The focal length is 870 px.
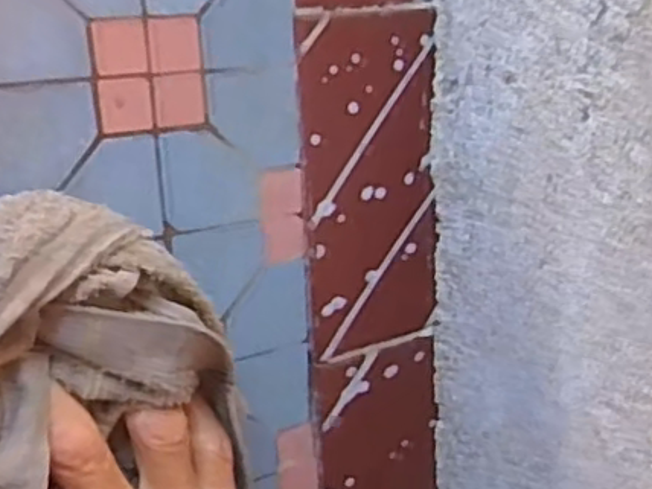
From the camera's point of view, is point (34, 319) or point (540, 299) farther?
point (540, 299)

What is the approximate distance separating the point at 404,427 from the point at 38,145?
0.22 metres

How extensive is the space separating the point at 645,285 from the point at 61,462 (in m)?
0.21

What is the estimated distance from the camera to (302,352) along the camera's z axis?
0.38m

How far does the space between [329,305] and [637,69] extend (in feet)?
0.53

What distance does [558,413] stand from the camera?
0.36 m

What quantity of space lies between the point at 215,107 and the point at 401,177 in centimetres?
9.4

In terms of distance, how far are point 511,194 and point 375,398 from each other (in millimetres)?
117

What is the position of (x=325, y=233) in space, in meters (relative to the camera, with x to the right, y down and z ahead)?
(0.000, -0.004, 0.371)

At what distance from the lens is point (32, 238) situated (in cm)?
26.8

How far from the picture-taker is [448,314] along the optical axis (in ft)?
1.34

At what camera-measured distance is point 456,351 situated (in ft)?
1.34

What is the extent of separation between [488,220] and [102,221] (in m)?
0.17

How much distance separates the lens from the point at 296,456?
395 millimetres

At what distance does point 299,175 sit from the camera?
36.2 cm

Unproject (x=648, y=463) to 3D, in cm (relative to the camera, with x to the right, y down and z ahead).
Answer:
(12.3, 8.4, 32.2)

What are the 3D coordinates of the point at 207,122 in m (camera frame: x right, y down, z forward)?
(-0.044, -0.046, 0.335)

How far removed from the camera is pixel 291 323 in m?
0.38

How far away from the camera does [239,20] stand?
33.2cm
